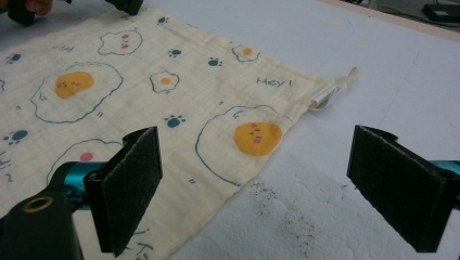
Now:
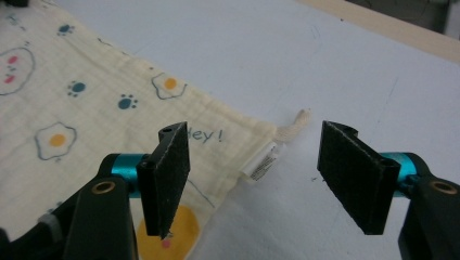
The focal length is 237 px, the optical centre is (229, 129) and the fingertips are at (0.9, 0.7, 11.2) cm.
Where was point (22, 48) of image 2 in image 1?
[132, 30]
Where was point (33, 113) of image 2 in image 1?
[145, 65]
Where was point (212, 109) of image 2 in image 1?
[281, 68]
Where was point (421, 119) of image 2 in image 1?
[439, 79]
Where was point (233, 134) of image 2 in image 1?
[300, 82]
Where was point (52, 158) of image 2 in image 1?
[163, 91]
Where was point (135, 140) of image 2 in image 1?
[224, 83]
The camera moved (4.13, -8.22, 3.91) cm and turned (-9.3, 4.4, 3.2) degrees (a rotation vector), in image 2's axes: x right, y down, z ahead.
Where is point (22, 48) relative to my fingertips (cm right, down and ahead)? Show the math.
Match in image 1: (132, 30)
Lens distortion: small
Corrected for the turn = (132, 30) rotated by (9.3, -4.4, -3.2) degrees = (93, -17)
Disparity in x = 93 - 22 = 71 px
Pixels from centre = 93 - 229 = -136 px
Depth = (focal length × move right - pixels from centre × move ahead) / disparity = (237 × 4.13 - (-136) × 3.91) / 71 = (978.81 - (-531.76)) / 71 = 1510.57 / 71 = 21.3 cm
Right of the camera ≈ -18.9 cm
Down from the camera ≈ -7.4 cm
Offset = (right, down, depth) - fingertips = (-18.9, -7.4, 21.3) - (0.9, 0.7, 11.2) = (-19.8, -8.1, 10.1) cm
Between the fingers? no
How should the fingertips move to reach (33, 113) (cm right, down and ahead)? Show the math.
Match in image 1: (145, 65)
Lens distortion: small
Corrected for the turn = (145, 65) rotated by (9.3, -4.4, -3.2) degrees = (113, 24)
Disparity in y = 24 - 113 = -89 px
Pixels from centre = 24 - 129 = -105 px
Depth = (focal length × move down - pixels from centre × move ahead) / disparity = (237 × (-8.22) - (-105) × 3.91) / (-89) = (-1948.14 - (-410.55)) / (-89) = -1537.59 / (-89) = 17.3 cm
Right of the camera ≈ -14.5 cm
Down from the camera ≈ -1.2 cm
Offset = (right, down, depth) - fingertips = (-14.5, -1.2, 17.3) - (0.9, 0.7, 11.2) = (-15.4, -1.9, 6.1) cm
Between the fingers? no
